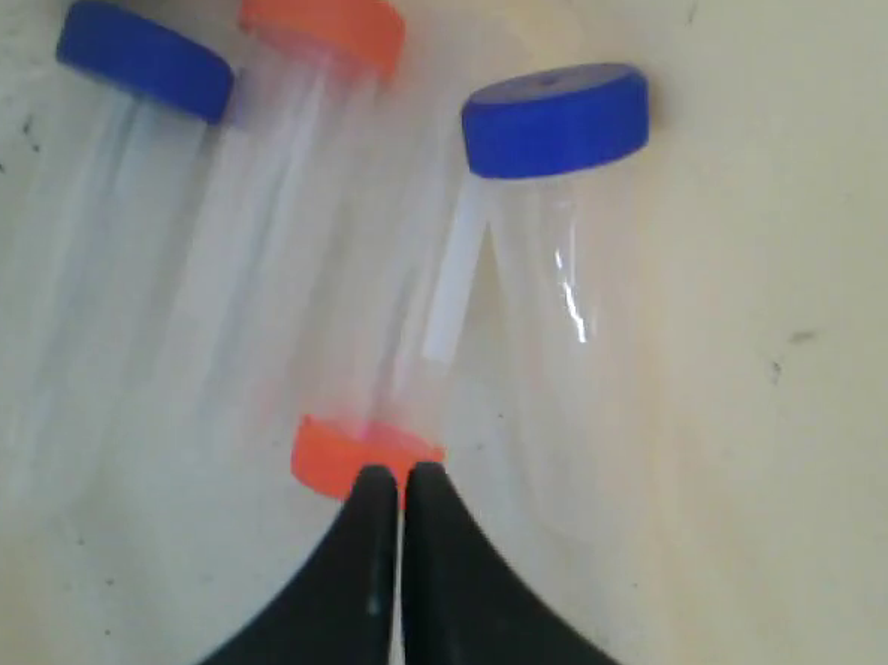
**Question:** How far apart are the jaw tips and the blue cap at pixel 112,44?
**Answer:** It measures 105 millimetres.

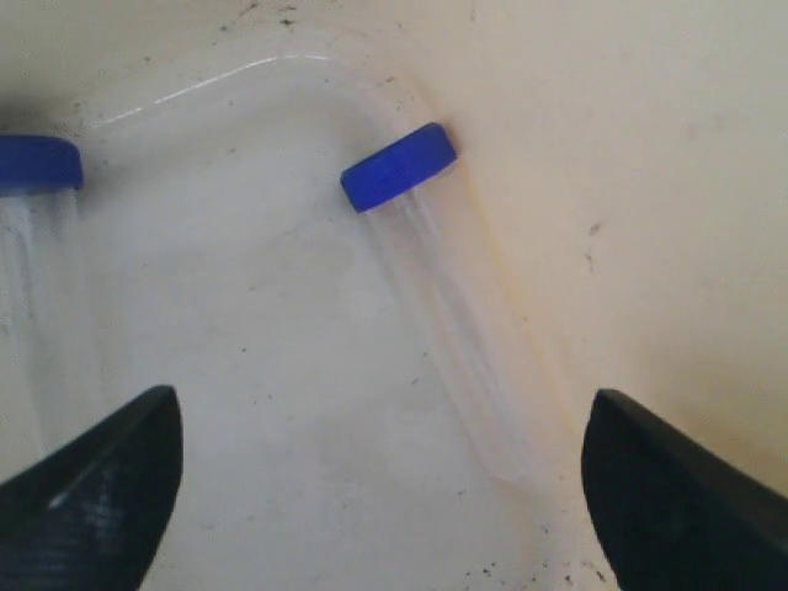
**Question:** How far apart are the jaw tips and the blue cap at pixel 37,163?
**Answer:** It measures 115 millimetres.

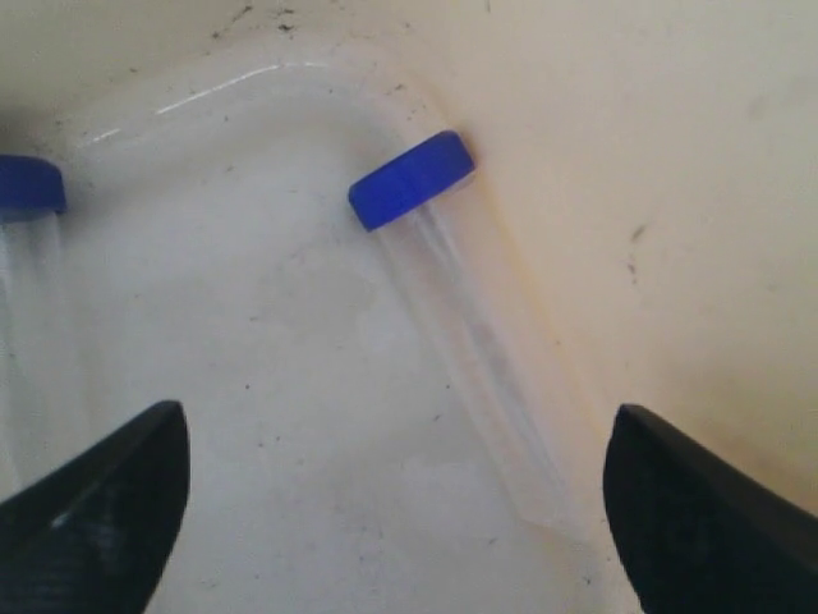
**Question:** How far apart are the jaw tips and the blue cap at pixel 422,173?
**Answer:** It measures 68 millimetres.

